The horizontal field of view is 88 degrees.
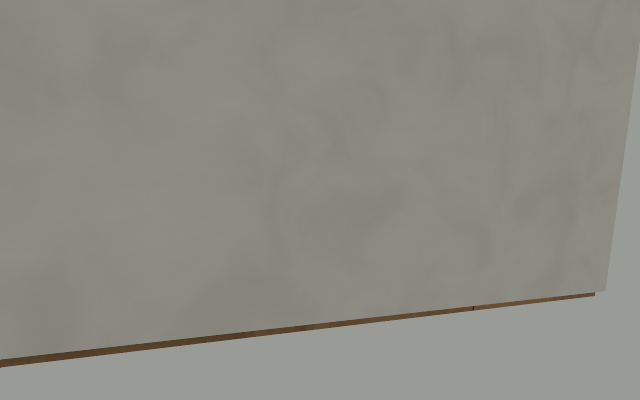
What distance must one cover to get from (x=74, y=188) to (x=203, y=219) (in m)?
0.368

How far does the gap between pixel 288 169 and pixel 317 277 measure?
431 millimetres

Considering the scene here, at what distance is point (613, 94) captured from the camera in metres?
1.836

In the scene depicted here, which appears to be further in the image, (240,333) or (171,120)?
(240,333)

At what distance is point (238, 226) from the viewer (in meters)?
1.144

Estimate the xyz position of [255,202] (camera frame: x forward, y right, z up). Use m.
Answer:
(1.157, -0.227, -0.009)

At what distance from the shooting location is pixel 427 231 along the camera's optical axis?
1.449 metres

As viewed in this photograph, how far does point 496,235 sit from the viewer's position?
160.7cm

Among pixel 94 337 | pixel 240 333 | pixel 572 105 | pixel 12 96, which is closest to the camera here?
pixel 12 96

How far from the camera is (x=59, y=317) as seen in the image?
3.201 feet

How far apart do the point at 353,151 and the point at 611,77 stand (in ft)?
5.395

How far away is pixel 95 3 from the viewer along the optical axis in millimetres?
935

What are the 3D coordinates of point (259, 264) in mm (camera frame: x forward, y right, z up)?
(1184, -217, -232)

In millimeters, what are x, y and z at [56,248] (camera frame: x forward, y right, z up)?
(957, -765, -141)

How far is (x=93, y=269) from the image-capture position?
3.267 feet

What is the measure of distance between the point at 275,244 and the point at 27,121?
2.624 ft

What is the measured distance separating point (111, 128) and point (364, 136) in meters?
0.853

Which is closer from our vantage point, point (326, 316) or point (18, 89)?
point (18, 89)

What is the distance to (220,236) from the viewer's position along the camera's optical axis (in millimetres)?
1124

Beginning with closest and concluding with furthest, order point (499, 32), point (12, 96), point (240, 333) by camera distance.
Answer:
point (12, 96)
point (240, 333)
point (499, 32)

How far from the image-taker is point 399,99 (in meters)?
1.332

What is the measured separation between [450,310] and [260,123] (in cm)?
125.8

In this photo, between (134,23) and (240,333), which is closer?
(134,23)
